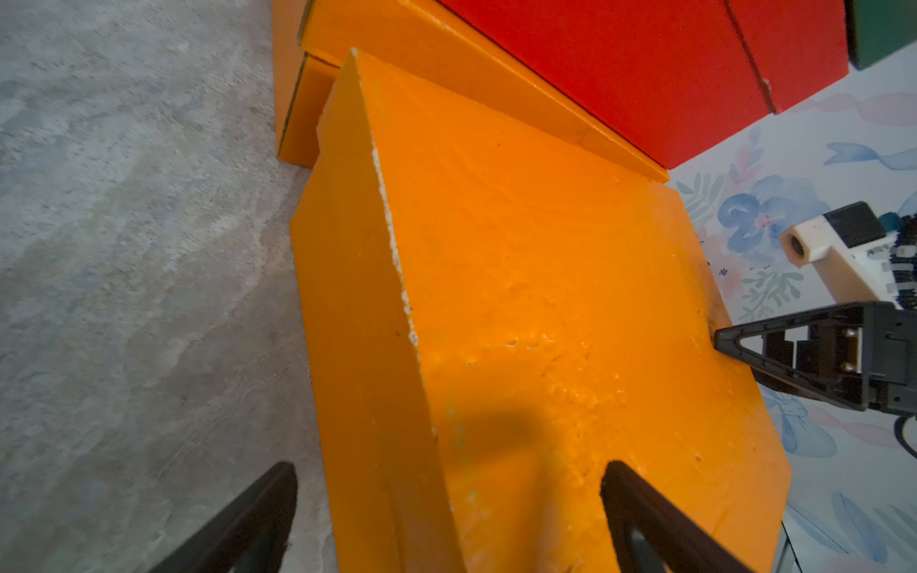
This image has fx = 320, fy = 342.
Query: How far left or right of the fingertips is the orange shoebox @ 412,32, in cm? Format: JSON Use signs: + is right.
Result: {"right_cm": -1.8}
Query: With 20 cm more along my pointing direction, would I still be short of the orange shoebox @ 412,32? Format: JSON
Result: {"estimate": false}
